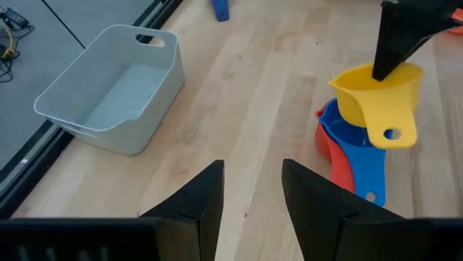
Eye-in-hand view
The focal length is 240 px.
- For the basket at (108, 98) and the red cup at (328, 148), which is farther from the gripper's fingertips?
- The basket
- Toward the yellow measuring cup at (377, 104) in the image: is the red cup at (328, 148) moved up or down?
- Up
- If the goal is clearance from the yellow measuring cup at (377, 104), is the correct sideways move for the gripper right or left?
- Left
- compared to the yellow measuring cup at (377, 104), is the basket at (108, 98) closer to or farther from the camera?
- Farther
